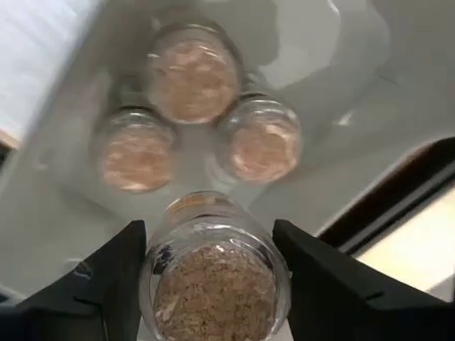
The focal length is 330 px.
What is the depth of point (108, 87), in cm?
17.5
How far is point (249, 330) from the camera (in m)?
0.080
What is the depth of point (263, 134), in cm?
13.4
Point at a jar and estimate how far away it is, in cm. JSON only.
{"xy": [215, 278], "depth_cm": 7.9}
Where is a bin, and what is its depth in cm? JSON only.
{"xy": [22, 213], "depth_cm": 15.6}
